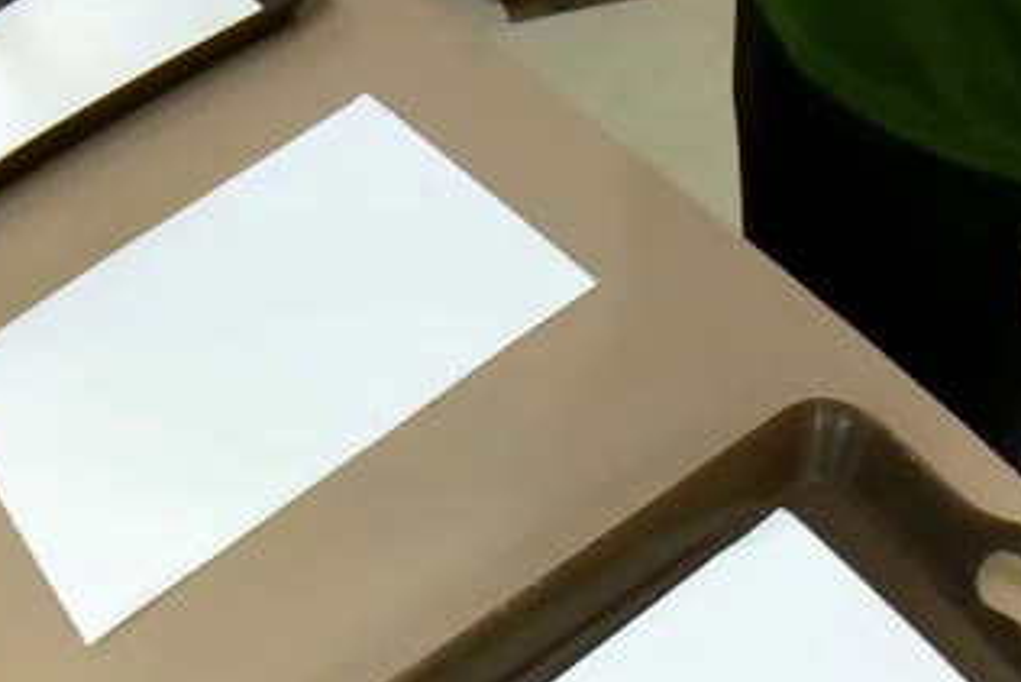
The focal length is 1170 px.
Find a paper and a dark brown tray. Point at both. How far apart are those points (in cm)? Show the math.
Paper: pixel (279, 324), depth ≈ 58.5 cm
Dark brown tray: pixel (825, 463), depth ≈ 46.8 cm
Offset in the image plane ≈ 25.2 cm
Depth offset = 58.5 − 46.8 = 11.7 cm
Straight-line distance = √(offset in the image plane² + depth offset²) = √(25.2² + 11.7²) = 27.8 cm
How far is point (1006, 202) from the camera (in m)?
0.630
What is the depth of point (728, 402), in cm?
51.0
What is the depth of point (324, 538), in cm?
51.1
